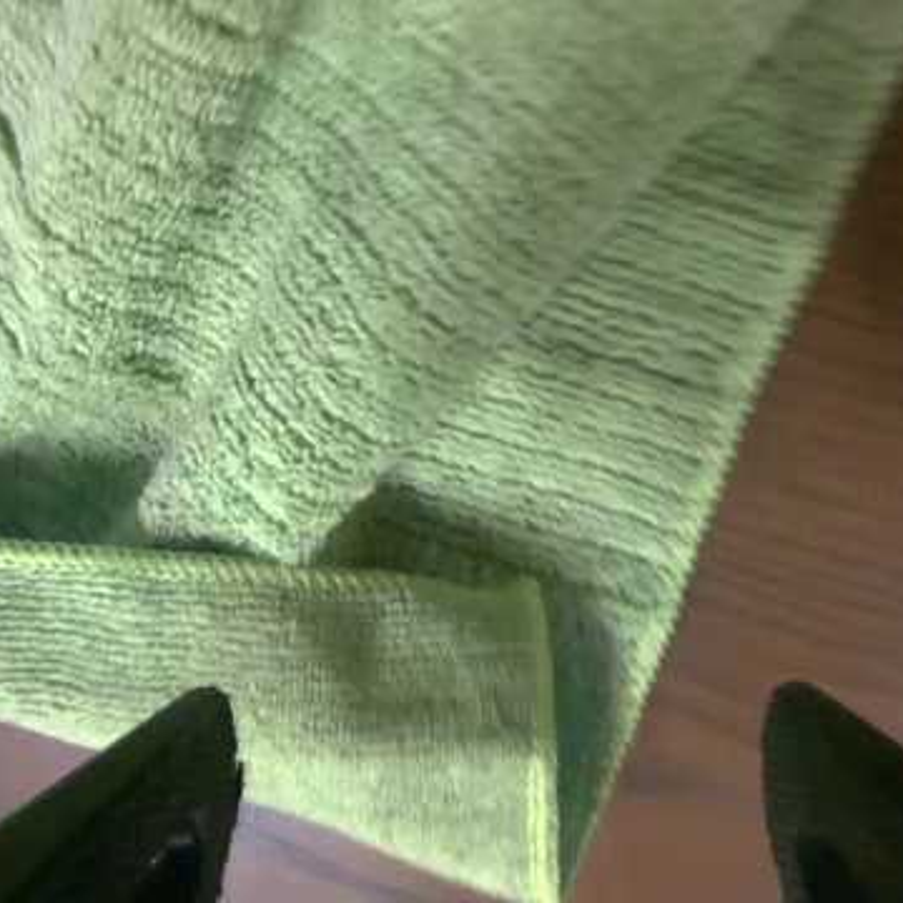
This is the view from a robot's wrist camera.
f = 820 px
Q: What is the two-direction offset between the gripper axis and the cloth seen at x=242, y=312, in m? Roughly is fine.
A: left by 0.04 meters; up by 0.03 meters
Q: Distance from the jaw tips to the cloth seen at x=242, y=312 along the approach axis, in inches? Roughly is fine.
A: 3 inches
